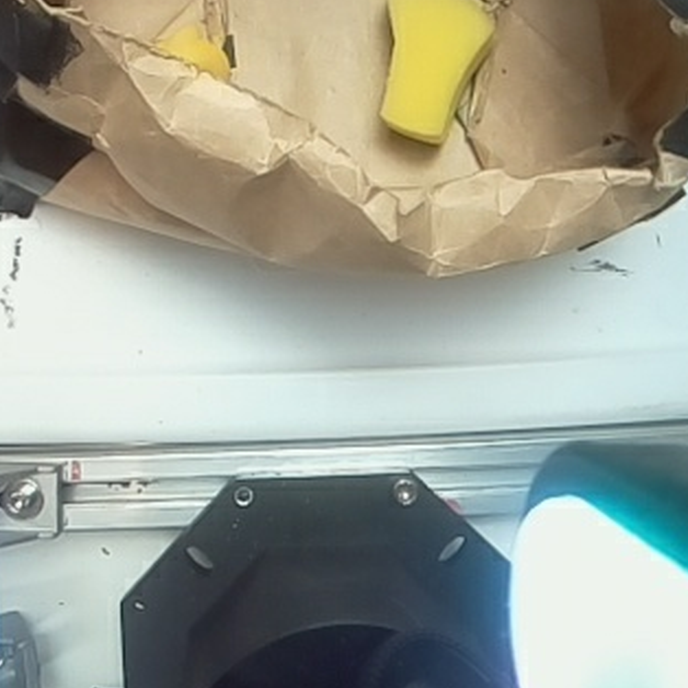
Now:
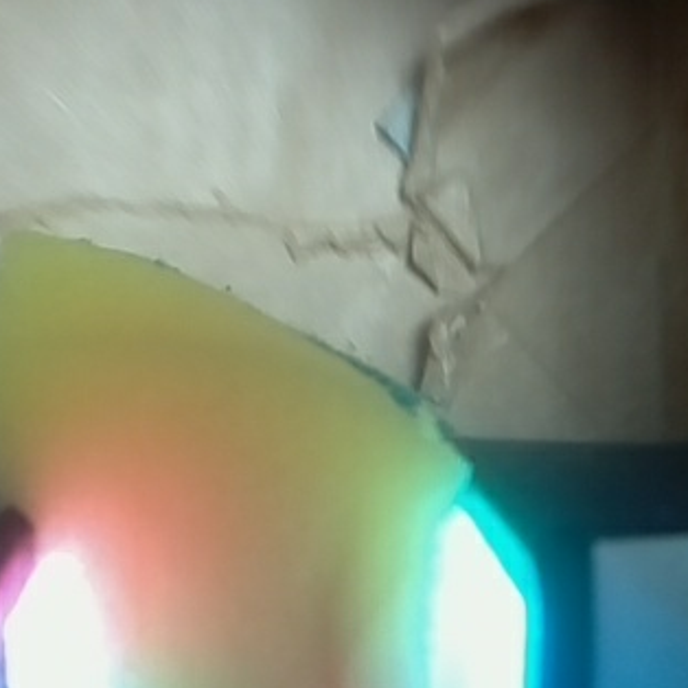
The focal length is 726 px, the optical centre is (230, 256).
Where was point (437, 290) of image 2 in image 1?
[485, 0]
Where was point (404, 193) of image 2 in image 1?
out of view
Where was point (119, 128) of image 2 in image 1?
out of view
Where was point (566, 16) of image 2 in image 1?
out of view
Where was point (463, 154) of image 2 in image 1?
out of view
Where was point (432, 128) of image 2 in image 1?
out of view
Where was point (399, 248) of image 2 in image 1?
out of view
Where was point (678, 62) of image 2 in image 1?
out of view
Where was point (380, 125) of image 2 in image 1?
out of view
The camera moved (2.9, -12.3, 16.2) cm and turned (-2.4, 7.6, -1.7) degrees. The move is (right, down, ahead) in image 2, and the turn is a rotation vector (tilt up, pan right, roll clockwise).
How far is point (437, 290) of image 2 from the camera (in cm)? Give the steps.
Same point in image 1: (485, 0)
Lens distortion: small
Without the rotation = (485, 0) rotated by (2.4, -7.6, 1.7) degrees = (392, -18)
Parallax in y = -18 - 290 = -308 px
Pixels from centre = -18 - 256 = -274 px
Depth = (focal length × move down - pixels from centre × move ahead) / parallax = (726 × (-12.3) - (-274) × 16.2) / (-308) = (-8929.8 - (-4438.8)) / (-308) = -4491 / (-308) = 14.6 cm
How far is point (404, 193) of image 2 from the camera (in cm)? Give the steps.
Same point in image 1: out of view, so can't triangulate
Estimated depth ≈ 14.2 cm
